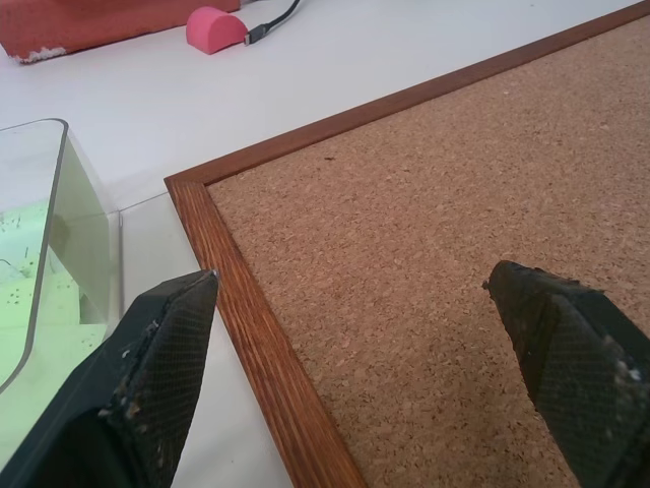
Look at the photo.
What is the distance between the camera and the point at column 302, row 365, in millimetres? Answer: approx. 135 mm
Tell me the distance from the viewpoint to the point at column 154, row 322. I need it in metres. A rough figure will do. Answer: approx. 0.07 m
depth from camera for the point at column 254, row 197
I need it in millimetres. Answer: approx. 198 mm
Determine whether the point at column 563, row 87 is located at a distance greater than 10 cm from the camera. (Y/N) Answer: Y
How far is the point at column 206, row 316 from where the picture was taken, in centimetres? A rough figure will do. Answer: approx. 10 cm
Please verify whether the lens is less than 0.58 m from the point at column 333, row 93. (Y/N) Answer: Y
